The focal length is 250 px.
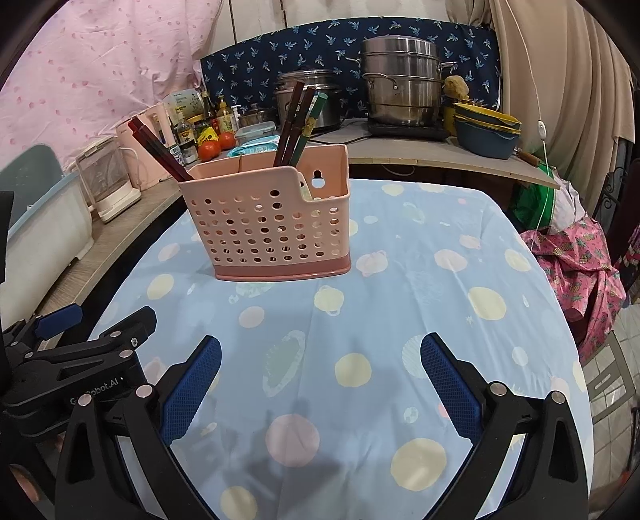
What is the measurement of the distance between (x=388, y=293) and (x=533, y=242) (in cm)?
74.7

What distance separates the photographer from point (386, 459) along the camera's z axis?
0.150 m

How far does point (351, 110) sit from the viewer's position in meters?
1.013

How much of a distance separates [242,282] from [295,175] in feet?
0.536

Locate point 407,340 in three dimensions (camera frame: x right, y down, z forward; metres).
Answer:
(0.086, 0.071, 0.231)

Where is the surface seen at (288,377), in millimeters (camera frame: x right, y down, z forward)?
(-31, 101, 216)

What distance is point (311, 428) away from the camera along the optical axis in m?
0.178

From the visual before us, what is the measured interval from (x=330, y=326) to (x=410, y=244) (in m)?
0.176

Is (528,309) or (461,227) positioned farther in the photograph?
(461,227)

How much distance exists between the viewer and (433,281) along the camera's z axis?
284 millimetres

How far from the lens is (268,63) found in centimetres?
85.7

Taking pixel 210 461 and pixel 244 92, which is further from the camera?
pixel 244 92

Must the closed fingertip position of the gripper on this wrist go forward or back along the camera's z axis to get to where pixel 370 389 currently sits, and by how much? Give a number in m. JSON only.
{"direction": "forward", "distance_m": 0.071}

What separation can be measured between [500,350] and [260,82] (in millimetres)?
1346

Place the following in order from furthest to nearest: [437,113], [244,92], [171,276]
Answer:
[244,92], [437,113], [171,276]

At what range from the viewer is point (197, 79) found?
0.901 metres

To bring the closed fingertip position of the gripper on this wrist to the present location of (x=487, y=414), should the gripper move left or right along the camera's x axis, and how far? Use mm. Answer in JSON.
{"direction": "right", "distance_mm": 47}

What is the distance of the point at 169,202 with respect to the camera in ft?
1.603

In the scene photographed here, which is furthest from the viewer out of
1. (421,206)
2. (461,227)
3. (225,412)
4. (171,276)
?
(421,206)

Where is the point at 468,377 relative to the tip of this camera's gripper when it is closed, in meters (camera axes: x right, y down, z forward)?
(0.047, -0.001, -0.063)

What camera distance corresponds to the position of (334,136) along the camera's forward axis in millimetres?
778

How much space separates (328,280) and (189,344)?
18.5 cm

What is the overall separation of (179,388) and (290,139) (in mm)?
203

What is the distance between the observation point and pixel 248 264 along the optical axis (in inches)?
11.85

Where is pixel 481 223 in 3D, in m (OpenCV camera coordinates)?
(0.285, -0.081, 0.371)

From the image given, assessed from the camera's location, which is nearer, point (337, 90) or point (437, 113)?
point (437, 113)

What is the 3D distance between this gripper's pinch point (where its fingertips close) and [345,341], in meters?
0.118
